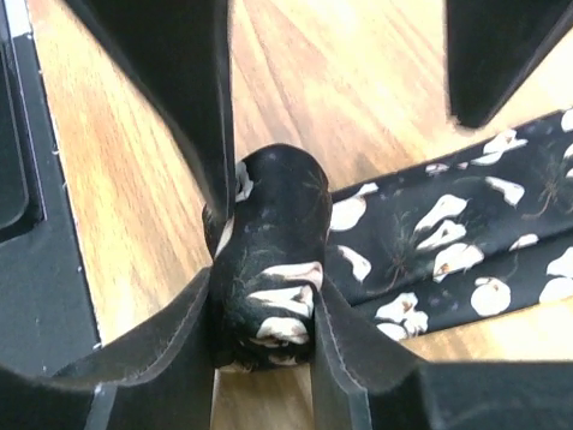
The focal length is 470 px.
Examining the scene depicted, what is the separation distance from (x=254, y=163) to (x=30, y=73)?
15.8 centimetres

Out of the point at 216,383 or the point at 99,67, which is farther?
the point at 99,67

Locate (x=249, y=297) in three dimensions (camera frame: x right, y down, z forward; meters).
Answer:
(-0.008, 0.018, 0.105)

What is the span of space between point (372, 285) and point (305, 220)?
49 mm

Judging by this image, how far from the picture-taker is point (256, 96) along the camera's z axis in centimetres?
19.9

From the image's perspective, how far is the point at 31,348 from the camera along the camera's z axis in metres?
0.160

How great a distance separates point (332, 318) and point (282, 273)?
0.049ft

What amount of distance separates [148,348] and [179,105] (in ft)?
0.146

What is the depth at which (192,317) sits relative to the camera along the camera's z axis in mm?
103

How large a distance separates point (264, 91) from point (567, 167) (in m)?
0.117

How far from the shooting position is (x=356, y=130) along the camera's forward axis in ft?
0.614

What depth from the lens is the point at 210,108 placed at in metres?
0.088

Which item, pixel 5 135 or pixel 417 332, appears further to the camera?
pixel 5 135

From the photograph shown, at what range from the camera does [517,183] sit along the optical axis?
157 mm

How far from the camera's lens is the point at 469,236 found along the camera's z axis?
0.499ft

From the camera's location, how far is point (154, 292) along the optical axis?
165 mm

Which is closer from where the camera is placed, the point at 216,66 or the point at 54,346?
the point at 216,66

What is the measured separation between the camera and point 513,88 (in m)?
0.136

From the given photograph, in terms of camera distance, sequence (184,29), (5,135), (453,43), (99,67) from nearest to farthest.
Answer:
(184,29) < (453,43) < (5,135) < (99,67)

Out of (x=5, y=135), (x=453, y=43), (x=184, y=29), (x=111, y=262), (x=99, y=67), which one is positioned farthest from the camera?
(x=99, y=67)

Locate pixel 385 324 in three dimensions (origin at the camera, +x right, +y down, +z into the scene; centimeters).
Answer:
(3.1, 3.5, 15.1)

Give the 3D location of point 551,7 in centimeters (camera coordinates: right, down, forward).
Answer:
(6.3, -4.9, 11.2)

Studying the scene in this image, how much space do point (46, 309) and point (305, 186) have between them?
11.0 centimetres
